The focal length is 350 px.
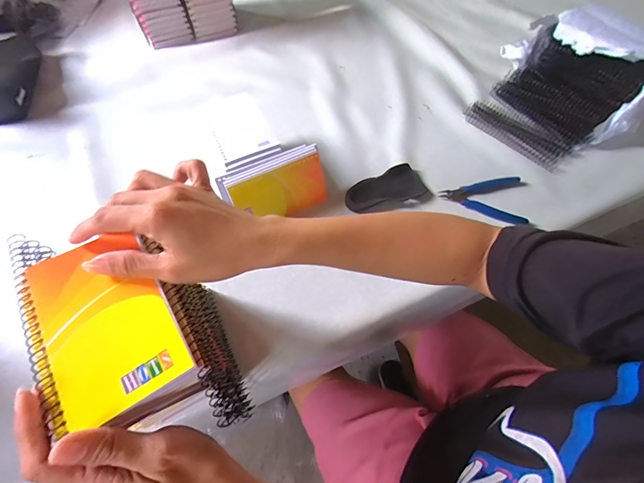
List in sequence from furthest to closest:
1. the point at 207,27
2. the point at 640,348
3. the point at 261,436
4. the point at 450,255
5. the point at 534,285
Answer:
the point at 261,436 → the point at 207,27 → the point at 450,255 → the point at 534,285 → the point at 640,348

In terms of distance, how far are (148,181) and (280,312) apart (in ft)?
0.766

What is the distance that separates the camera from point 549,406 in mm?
260

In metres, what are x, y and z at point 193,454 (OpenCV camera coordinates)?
(-0.081, 0.134, 0.219)

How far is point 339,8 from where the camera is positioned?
0.796 metres

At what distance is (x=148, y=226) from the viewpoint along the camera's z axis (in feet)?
0.769

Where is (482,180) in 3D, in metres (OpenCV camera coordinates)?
(0.248, -0.094, 0.540)

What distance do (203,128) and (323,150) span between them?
18.9 centimetres

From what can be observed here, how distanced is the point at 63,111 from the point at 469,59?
79.4 cm

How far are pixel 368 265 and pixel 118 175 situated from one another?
0.441m

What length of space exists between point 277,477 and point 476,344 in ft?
2.560

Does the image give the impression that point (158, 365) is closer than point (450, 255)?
Yes

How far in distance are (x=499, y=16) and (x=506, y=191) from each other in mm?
475

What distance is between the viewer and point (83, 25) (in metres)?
0.749

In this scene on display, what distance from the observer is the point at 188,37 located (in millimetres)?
721

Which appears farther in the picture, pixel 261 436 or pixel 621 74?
pixel 261 436

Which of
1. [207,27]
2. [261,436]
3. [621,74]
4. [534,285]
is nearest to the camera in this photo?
[534,285]

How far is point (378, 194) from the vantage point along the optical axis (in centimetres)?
51.3

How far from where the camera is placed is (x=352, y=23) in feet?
2.520

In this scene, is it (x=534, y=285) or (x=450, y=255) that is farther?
(x=450, y=255)

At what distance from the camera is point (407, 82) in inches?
25.67

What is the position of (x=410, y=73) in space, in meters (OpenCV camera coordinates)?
(0.169, -0.319, 0.663)

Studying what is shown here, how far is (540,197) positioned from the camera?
0.533m
